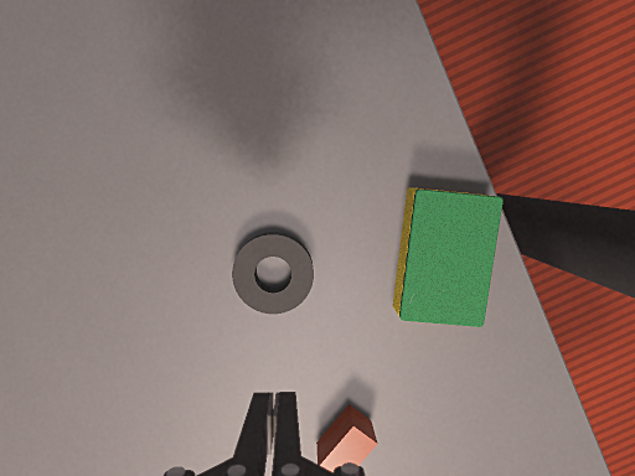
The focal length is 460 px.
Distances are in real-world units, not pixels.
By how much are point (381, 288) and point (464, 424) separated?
16.0 cm

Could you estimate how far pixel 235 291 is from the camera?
1.366 ft

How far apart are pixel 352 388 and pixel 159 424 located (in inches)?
7.31

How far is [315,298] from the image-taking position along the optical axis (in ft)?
1.377

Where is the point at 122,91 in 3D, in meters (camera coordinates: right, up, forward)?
(-0.165, 0.124, 0.388)

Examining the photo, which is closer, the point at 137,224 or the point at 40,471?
the point at 137,224

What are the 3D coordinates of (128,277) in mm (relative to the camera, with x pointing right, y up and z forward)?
(-169, -35, 411)

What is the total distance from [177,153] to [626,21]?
1161 mm

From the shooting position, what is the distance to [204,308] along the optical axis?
0.418 m

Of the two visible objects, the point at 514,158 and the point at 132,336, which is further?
the point at 514,158

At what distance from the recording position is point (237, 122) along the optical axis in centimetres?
39.4

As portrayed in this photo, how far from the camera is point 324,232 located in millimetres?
411

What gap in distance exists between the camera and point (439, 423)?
1.451 feet

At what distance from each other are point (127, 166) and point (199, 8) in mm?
146

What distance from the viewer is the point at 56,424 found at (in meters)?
0.430

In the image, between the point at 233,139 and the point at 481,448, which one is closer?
the point at 233,139

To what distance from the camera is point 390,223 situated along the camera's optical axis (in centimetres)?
41.2
